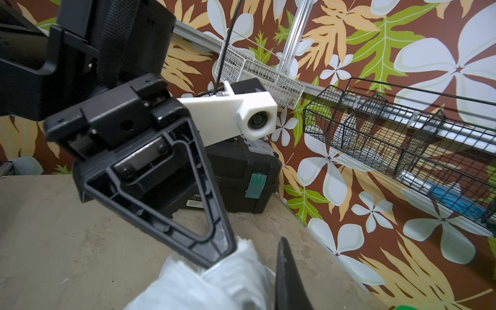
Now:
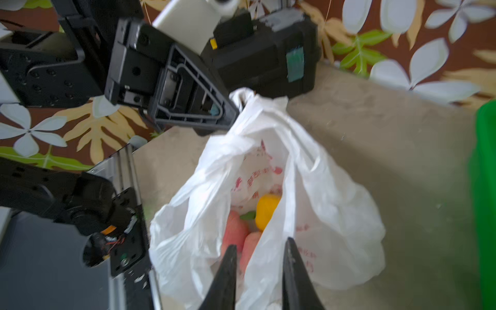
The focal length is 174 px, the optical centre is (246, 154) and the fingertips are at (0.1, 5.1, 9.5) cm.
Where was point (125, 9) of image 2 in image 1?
[145, 66]
